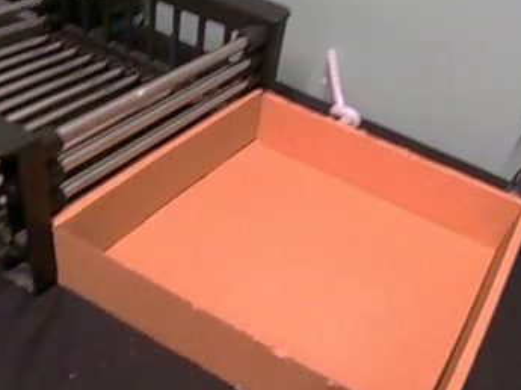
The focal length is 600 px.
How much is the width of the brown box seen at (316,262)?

20.2cm

